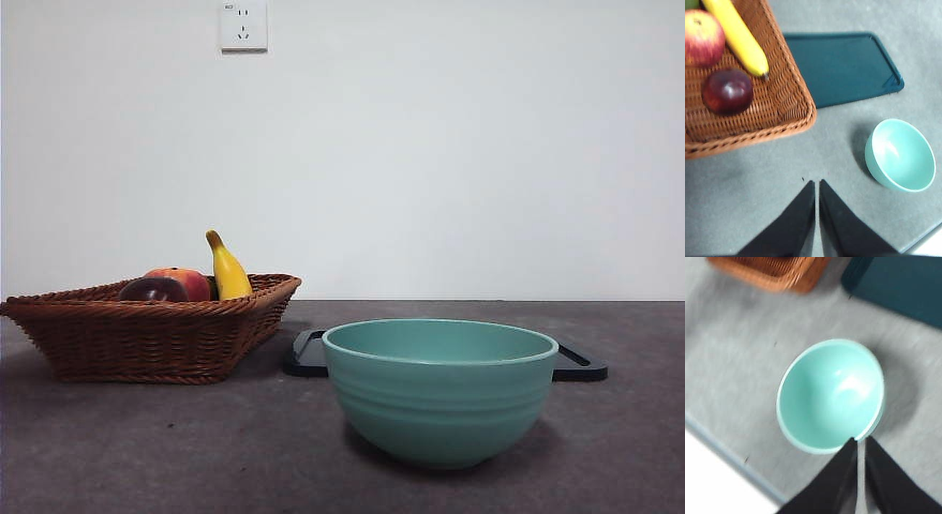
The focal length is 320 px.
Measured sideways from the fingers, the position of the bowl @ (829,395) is 36 mm left.
